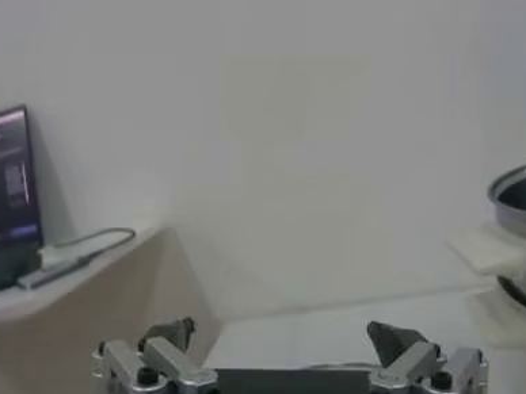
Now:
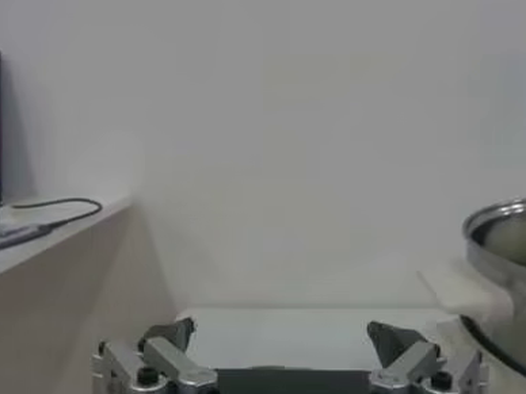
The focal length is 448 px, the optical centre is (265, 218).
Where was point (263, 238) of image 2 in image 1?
[297, 243]
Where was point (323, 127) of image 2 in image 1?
[338, 124]
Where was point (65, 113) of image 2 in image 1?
[92, 151]
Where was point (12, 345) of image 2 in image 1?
[72, 382]
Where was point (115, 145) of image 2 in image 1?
[142, 174]
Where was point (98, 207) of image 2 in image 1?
[132, 234]
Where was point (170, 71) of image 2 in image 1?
[183, 95]
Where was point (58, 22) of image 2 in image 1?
[74, 68]
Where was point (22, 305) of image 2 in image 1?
[76, 341]
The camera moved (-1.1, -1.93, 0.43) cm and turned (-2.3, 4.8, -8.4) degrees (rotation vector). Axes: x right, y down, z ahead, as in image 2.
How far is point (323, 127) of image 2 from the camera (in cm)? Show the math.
Same point in image 1: (338, 124)
Lens distortion: small
Without the rotation = (338, 124) rotated by (2.3, -4.8, 8.4) degrees = (315, 115)
Disparity in y = 115 - 127 = -12 px
Pixels from centre = 115 - 218 = -103 px
Depth = (focal length * move down - pixels from centre * move ahead) / disparity = (448 * (-1.93) - (-103) * 0.43) / (-12) = (-864.64 - (-44.29)) / (-12) = -820.35 / (-12) = 68.4 cm
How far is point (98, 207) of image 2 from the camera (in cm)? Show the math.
Same point in image 1: (132, 234)
Lens distortion: small
Without the rotation = (132, 234) rotated by (2.3, -4.8, 8.4) degrees = (90, 193)
Disparity in y = 193 - 207 = -14 px
Pixels from centre = 193 - 218 = -25 px
Depth = (focal length * move down - pixels from centre * move ahead) / disparity = (448 * (-1.93) - (-25) * 0.43) / (-14) = (-864.64 - (-10.75)) / (-14) = -853.89 / (-14) = 61.0 cm
